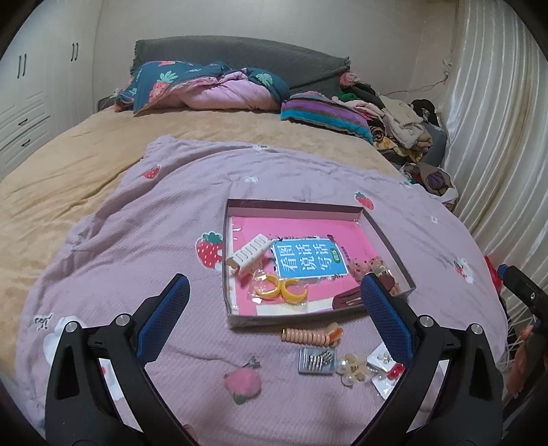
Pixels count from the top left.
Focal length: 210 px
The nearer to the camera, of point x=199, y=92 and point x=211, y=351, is point x=211, y=351.
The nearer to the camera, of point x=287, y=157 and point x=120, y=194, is point x=120, y=194.
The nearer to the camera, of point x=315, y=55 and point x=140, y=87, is point x=140, y=87.
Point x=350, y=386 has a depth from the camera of 0.189 meters.
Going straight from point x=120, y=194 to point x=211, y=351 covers 0.335 meters.
